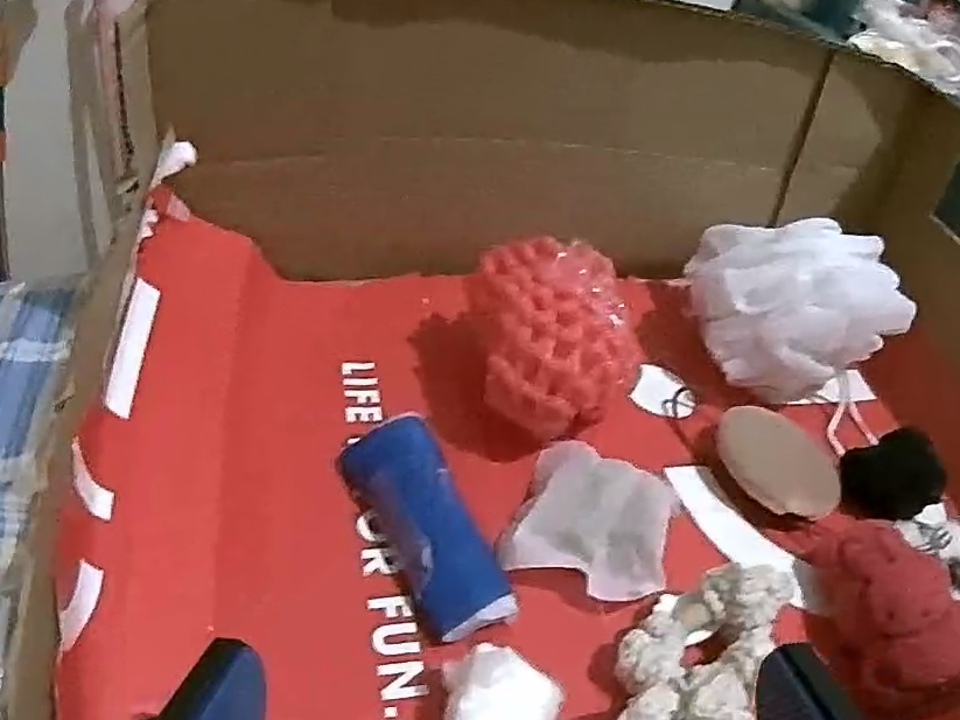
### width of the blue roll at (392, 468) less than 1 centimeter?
No

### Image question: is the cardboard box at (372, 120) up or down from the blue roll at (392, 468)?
Up

